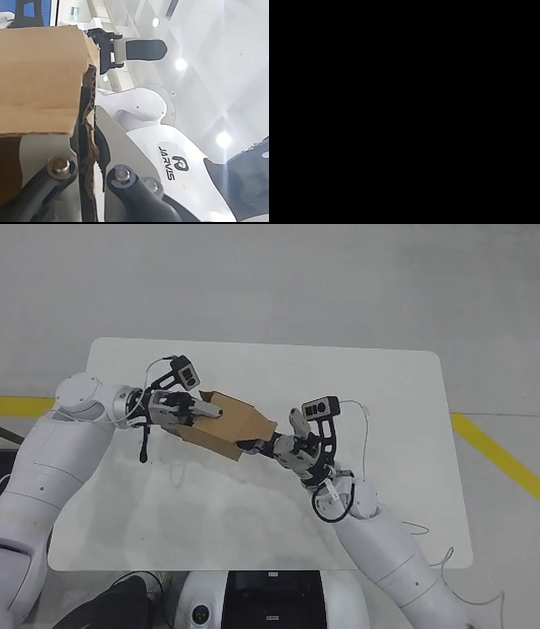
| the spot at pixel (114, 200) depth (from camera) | 0.3 feet |
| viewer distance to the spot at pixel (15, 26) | 0.8 feet |
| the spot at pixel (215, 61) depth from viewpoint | 16.5 feet |
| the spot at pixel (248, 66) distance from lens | 14.9 feet |
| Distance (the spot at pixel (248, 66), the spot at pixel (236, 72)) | 0.8 feet |
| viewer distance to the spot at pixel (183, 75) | 18.4 feet |
